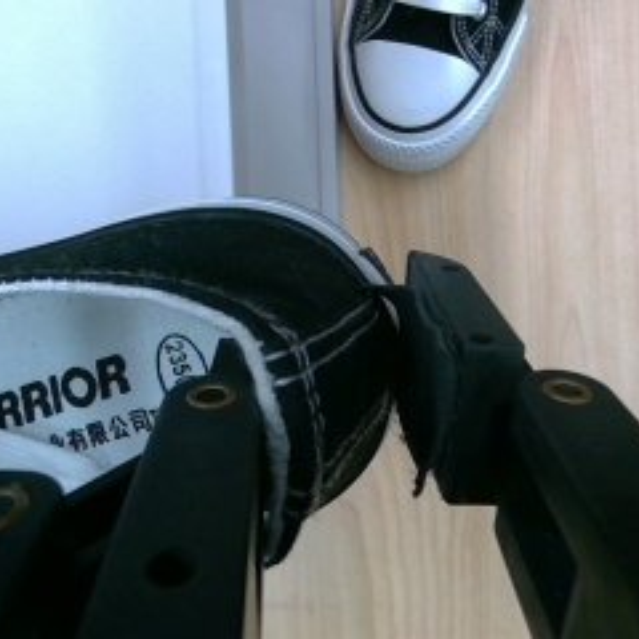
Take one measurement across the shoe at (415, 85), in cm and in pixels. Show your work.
Physical span ~ 8.1 cm
Opposite edges: (339, 85), (504, 85)
Span in the image = 504 - 339 = 165 px
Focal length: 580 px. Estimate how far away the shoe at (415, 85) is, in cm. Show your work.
Depth = focal length * physical span / span in the image = 580 * 8.1 / 165 = 28.5 cm
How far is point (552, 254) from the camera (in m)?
0.305
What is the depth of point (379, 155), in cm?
29.6
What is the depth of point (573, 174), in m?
0.300
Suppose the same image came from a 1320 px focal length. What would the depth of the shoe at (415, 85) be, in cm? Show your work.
Depth = focal length * physical span / span in the image = 1320 * 8.1 / 165 = 64.8 cm
